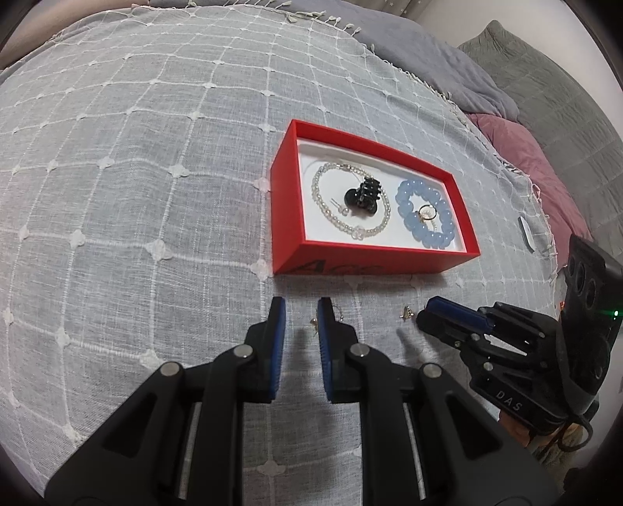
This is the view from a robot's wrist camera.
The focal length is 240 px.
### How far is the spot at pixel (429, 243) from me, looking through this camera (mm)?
About 180 mm.

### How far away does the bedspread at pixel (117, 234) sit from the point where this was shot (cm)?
About 12.9 cm.

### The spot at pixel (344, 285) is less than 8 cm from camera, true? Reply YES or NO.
NO.

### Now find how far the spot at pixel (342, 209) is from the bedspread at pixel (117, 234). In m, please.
About 0.159 m.

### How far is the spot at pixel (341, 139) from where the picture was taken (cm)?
About 16.7 cm.

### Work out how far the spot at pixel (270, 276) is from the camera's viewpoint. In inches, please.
About 6.4 in.

